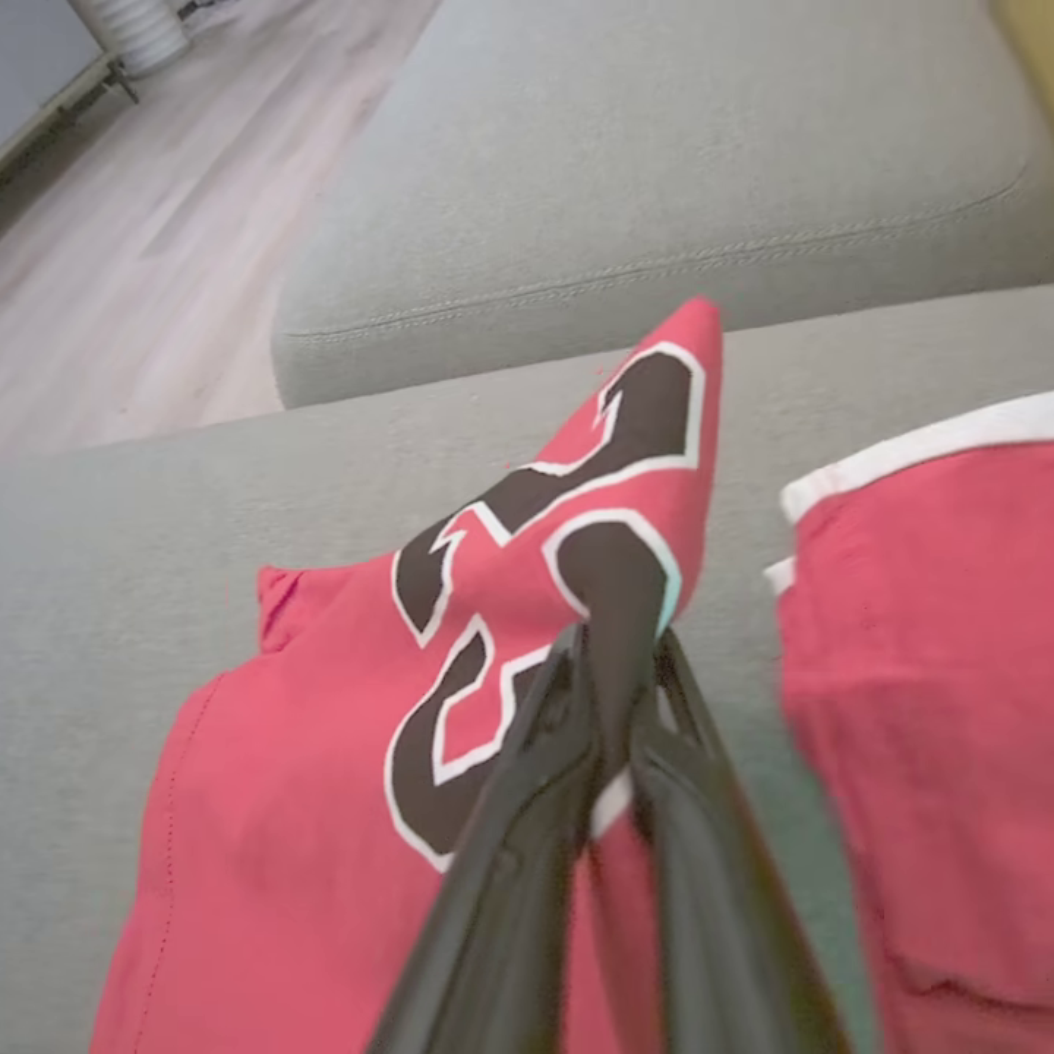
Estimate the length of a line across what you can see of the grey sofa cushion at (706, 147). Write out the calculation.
True size ~ 49.7 cm
Edges: (317, 212), (1028, 95)
Size in the image = sqrt((1028 - 317)**2 + (212 - 95)**2) = 721 px
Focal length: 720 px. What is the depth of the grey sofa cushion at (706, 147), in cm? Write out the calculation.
Distance from the camera = focal length * true size / size in the image = 720 * 49.7 / 721 = 49.6 cm
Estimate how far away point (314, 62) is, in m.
2.039
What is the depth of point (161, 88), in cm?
241.1
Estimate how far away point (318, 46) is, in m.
2.135
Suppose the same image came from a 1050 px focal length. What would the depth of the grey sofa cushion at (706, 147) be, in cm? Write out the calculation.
Distance from the camera = focal length * true size / size in the image = 1050 * 49.7 / 721 = 72.4 cm
